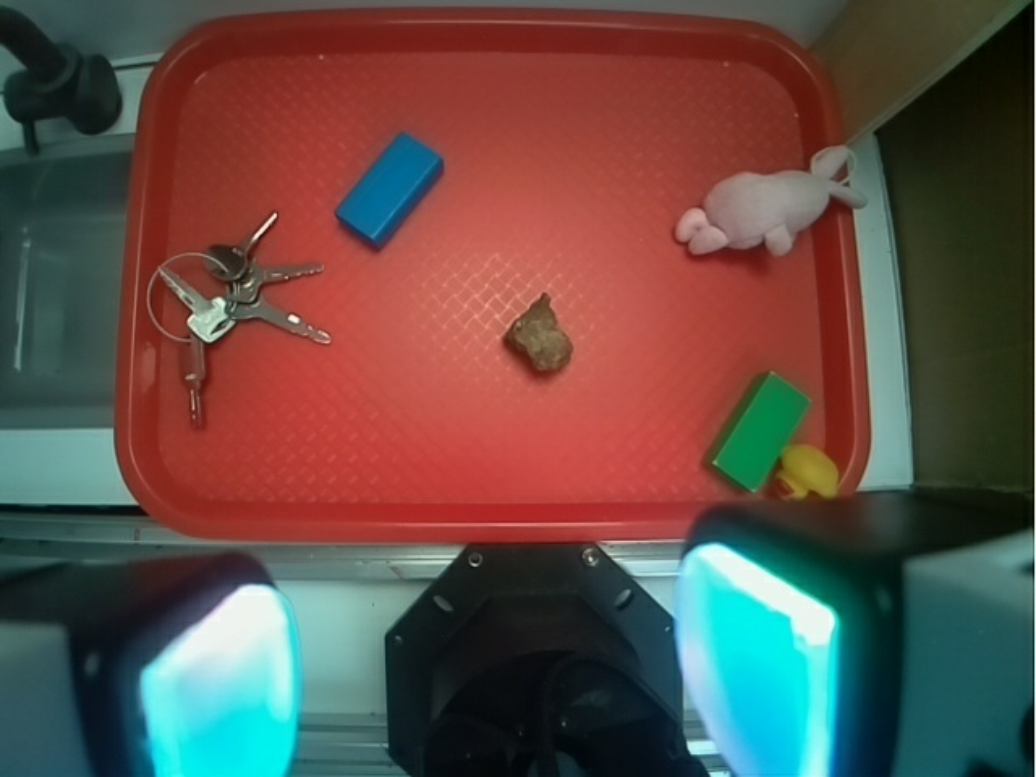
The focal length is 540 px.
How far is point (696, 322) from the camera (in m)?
0.305
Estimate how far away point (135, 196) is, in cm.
28.7
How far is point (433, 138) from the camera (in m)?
0.309
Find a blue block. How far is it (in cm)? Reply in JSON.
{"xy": [389, 190], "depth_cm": 29.3}
